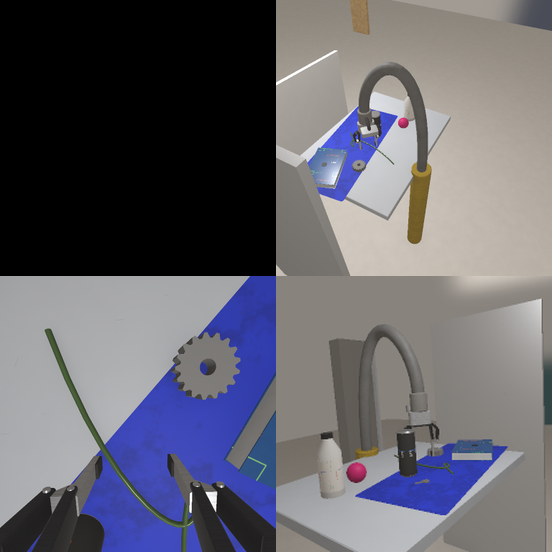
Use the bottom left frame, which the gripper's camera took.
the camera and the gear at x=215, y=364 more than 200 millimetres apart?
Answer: Nope
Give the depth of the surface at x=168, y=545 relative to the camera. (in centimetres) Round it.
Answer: Approximately 19 centimetres.
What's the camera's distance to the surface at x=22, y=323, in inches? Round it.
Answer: Roughly 6 inches from the viewpoint.
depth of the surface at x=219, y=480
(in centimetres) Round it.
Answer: Close to 18 centimetres.
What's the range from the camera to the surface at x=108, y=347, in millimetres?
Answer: I'd estimate 159 millimetres.
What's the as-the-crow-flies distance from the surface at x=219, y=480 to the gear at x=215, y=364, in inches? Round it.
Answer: roughly 5 inches
